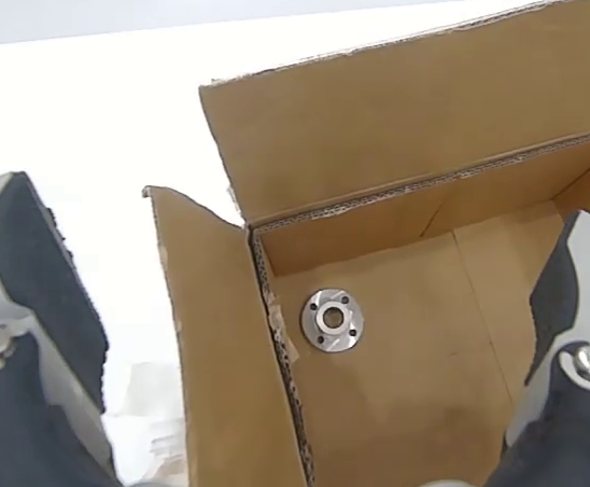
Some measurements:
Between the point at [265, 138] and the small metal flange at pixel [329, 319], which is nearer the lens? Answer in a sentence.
The small metal flange at pixel [329, 319] and the point at [265, 138] differ in depth, and the closer of them is the point at [265, 138].
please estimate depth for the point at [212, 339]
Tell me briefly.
The depth of the point at [212, 339] is 23.6 centimetres.
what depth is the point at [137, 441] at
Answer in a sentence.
The distance between the lens and the point at [137, 441] is 46.3 centimetres.
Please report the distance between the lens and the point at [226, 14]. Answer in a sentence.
Along the camera's viewing axis, the point at [226, 14] is 130.0 centimetres out.
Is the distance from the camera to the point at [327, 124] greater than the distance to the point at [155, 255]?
no
